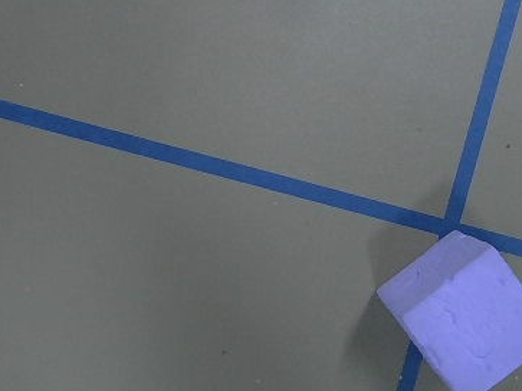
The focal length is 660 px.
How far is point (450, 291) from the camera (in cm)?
33.5
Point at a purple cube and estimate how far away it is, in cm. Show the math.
Position in the image: (459, 299)
Endpoints: (423, 254), (511, 372)
Size in the image = √((511 − 423)² + (372 − 254)²) = 147 px
True size ≈ 7.6 cm
Distance = focal length × true size / size in the image = 660 × 7.6 / 147 = 34.1 cm
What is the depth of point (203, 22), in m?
0.380
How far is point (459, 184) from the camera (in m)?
0.393
